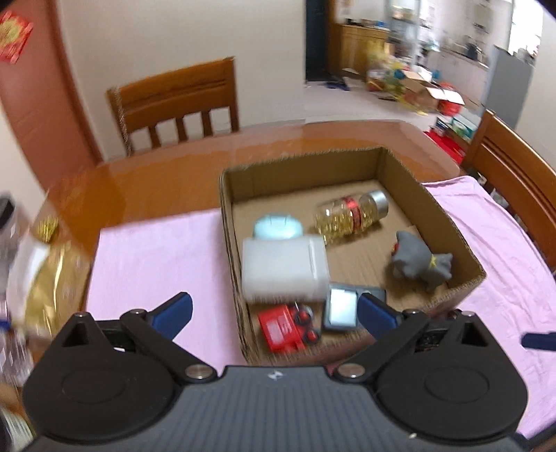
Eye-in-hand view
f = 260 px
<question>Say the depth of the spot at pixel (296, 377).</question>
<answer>Around 2.2 inches.</answer>
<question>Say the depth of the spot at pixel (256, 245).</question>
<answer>Around 10.1 inches.</answer>
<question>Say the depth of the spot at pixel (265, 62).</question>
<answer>Around 64.4 inches.</answer>
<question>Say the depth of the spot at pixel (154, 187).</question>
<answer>Around 16.9 inches.</answer>
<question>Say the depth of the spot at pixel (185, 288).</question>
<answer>Around 11.7 inches.</answer>
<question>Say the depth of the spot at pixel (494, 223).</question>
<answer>Around 13.5 inches.</answer>
